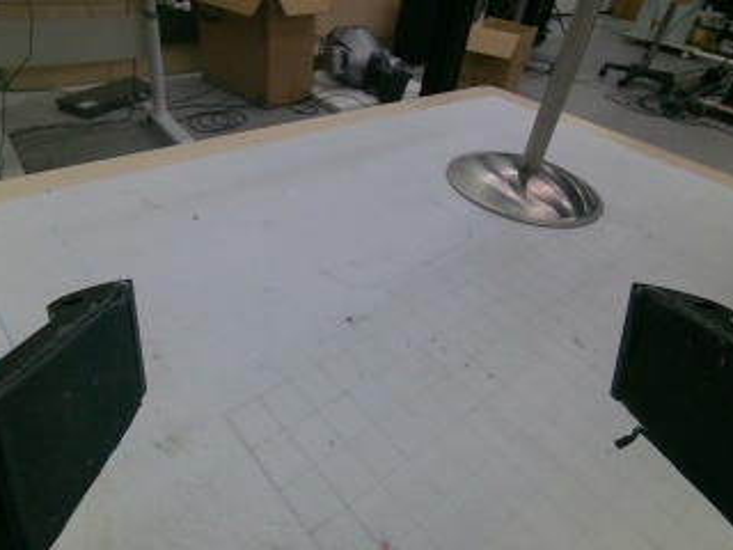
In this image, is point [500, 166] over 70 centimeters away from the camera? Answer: nope
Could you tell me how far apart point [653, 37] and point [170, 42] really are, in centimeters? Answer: about 337.4 centimeters
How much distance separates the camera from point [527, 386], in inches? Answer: about 11.5 inches
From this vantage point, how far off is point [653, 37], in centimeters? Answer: about 373.4 centimeters
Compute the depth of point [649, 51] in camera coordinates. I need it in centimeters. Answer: about 347.3 centimeters
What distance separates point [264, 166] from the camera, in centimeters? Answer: about 46.5 centimeters
